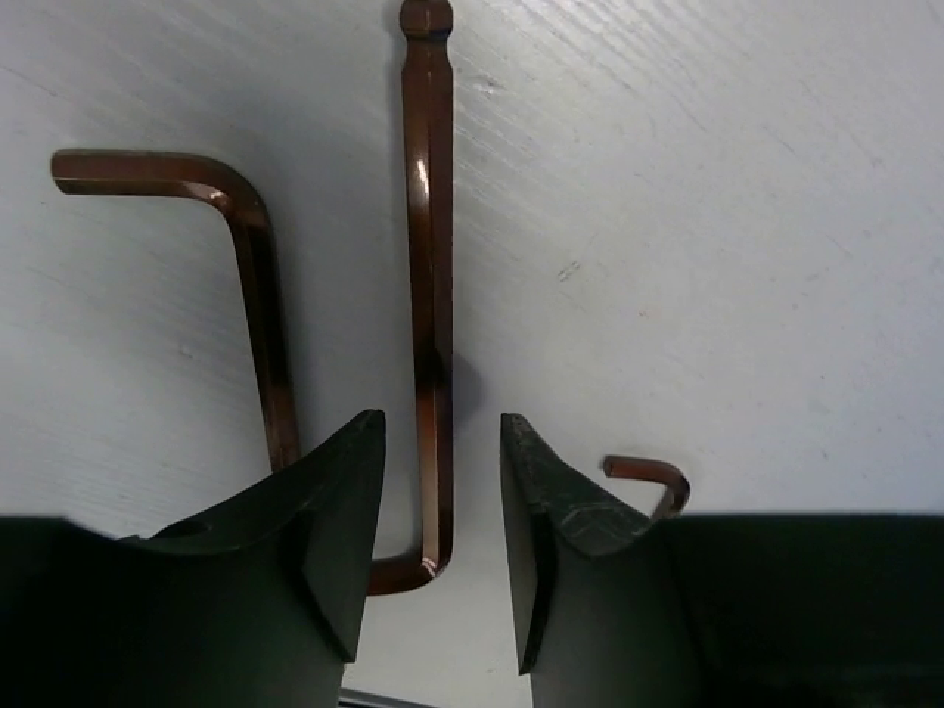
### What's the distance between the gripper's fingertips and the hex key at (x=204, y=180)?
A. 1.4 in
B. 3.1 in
B.

